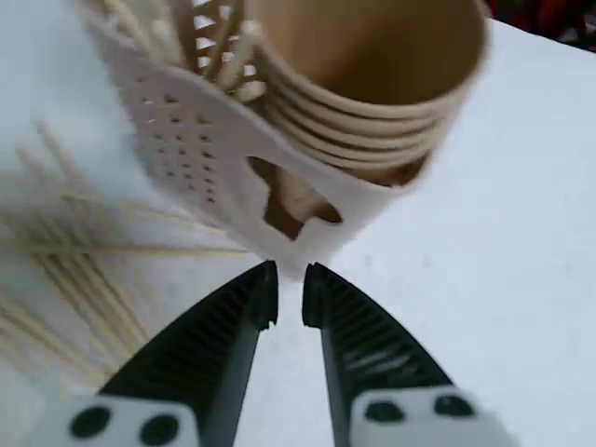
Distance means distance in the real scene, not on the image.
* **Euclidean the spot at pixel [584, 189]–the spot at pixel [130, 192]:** 36.6 centimeters
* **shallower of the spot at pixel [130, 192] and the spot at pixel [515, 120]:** the spot at pixel [130, 192]
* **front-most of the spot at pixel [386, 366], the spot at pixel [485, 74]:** the spot at pixel [386, 366]
